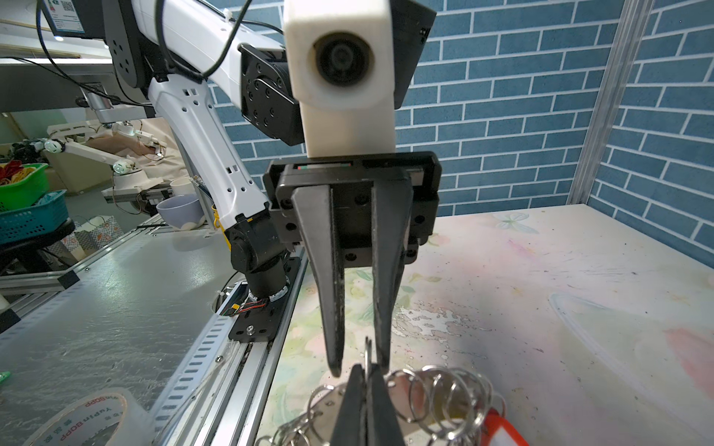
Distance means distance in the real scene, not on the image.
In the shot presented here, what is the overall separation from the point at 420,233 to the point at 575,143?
2.403 feet

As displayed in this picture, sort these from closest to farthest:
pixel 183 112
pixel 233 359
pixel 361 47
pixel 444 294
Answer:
pixel 361 47, pixel 183 112, pixel 233 359, pixel 444 294

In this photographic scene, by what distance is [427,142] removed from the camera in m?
0.64

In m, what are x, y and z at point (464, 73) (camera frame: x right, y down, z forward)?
(0.233, -0.344, 0.579)

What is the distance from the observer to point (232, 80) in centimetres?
22.9

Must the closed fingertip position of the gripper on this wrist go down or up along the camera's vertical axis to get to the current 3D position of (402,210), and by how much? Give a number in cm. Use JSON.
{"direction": "up", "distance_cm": 6.1}

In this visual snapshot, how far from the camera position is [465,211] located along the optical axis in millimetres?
731

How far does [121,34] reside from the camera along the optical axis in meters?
0.28

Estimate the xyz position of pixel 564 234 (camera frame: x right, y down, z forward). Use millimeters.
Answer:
(435, 2, 545)

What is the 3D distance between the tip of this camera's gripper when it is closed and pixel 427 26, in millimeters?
191

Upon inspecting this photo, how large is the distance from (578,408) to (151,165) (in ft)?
4.89

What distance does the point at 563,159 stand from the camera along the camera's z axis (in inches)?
26.41

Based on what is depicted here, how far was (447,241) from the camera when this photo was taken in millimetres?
563

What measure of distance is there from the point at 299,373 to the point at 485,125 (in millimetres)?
649

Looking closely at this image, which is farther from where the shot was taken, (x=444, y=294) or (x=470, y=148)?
(x=470, y=148)

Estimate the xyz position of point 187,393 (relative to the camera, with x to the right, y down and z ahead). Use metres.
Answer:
(-0.221, 0.189, 0.316)

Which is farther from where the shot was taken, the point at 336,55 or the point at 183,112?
the point at 183,112

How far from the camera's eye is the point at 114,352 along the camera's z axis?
0.38 metres

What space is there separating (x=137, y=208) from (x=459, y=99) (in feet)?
4.23

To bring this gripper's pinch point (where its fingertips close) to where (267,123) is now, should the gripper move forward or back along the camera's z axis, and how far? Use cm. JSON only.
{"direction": "forward", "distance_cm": 12.9}

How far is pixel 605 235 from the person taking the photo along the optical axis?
531mm

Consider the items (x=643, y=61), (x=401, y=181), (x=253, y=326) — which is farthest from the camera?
(x=643, y=61)

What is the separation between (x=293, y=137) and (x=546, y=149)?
709mm

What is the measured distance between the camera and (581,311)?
372 millimetres

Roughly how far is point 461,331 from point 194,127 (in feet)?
1.47

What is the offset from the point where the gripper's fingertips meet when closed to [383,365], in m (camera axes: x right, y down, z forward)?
(0.009, -0.002, 0.005)

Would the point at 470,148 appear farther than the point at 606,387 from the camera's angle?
Yes
